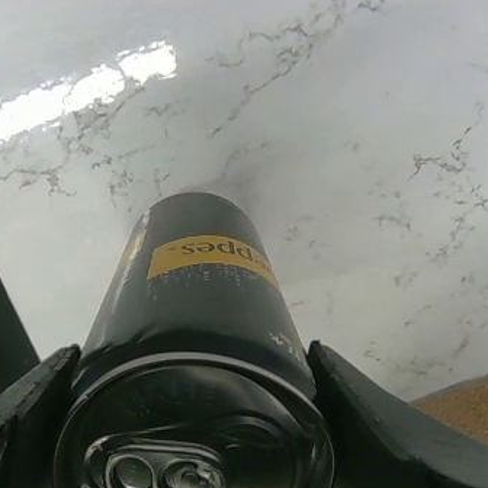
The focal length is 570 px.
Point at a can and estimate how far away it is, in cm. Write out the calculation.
Position in the image: (195, 448)
Endpoints: (82, 359), (326, 425)
Apparent size = sqrt((326 - 82)^2 + (425 - 359)^2) = 253 px
Actual size ≈ 4.9 cm
Distance = focal length * actual size / apparent size = 570 * 4.9 / 253 = 11.0 cm
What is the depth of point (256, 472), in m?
0.11
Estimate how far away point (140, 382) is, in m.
0.10
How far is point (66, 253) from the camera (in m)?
0.26
